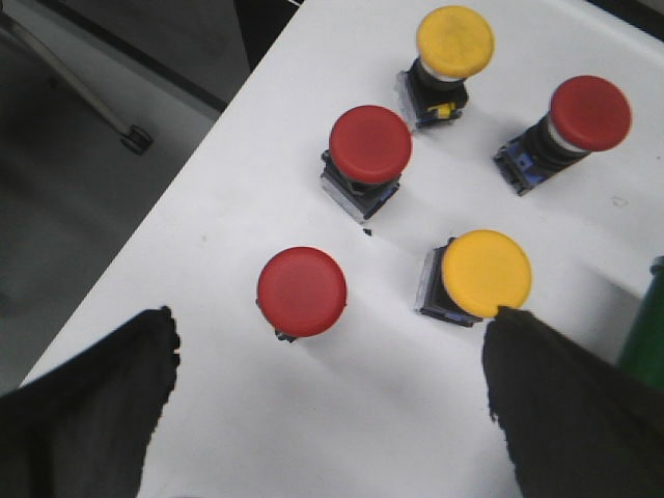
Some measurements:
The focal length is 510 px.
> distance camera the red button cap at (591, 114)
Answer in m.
about 0.241 m
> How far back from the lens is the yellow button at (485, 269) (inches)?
about 8.7 in
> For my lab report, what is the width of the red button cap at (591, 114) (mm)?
about 38 mm
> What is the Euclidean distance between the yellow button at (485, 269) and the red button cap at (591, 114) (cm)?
about 9.3 cm
